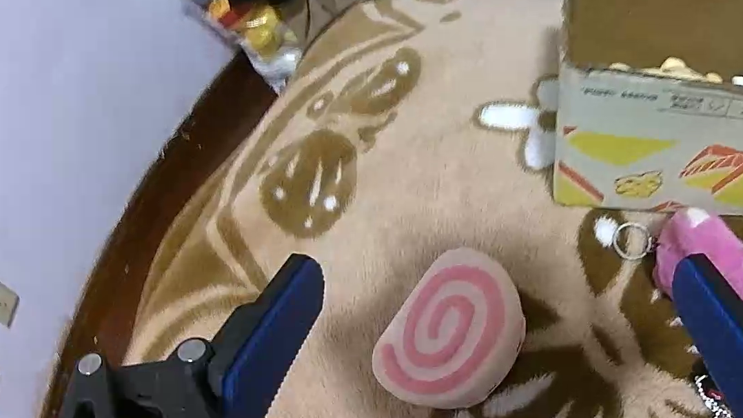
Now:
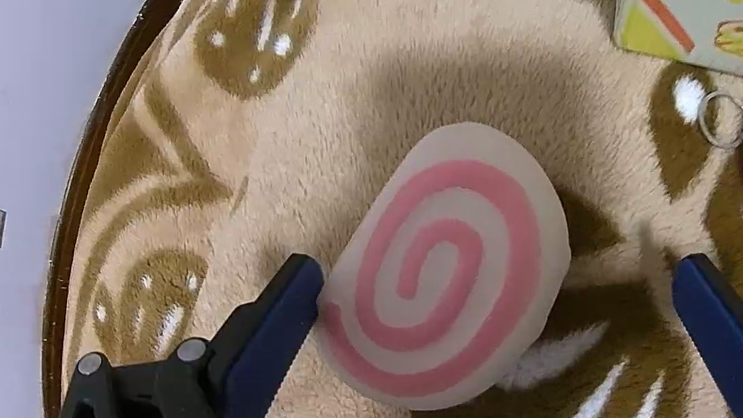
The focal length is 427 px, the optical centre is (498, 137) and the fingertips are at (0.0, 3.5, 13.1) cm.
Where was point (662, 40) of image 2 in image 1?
[582, 195]
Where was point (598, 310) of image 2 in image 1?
[548, 364]
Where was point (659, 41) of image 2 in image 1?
[581, 196]
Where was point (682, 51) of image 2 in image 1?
[596, 200]
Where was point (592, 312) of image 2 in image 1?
[544, 365]
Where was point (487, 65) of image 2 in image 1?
[472, 219]
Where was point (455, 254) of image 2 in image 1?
[458, 313]
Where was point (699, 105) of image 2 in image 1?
[614, 233]
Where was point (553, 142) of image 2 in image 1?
[515, 264]
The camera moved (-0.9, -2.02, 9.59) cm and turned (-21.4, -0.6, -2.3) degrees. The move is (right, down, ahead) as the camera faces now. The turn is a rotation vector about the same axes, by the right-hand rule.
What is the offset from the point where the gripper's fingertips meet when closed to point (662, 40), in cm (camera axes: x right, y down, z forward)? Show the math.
Same point in image 1: (582, 195)
Lens distortion: too large to triangulate
Depth by eye ≈ 15.2 cm
Right of the camera ≈ 6.3 cm
Down from the camera ≈ -3.7 cm
From the fingertips = (right, down, depth) - fingertips = (6.3, -3.7, 15.2) - (0.0, 3.5, 13.1) = (6.3, -7.2, 2.1) cm
If I closed now, would that point be between the fingertips? no
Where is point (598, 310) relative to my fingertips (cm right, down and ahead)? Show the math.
Same point in image 1: (548, 364)
Lens distortion: too large to triangulate
Depth by eye ≈ 13.8 cm
Right of the camera ≈ 3.5 cm
Down from the camera ≈ 6.1 cm
From the fingertips = (right, down, depth) - fingertips = (3.5, 6.1, 13.8) - (0.0, 3.5, 13.1) = (3.5, 2.6, 0.7) cm
If I closed now, would that point be between the fingertips? no
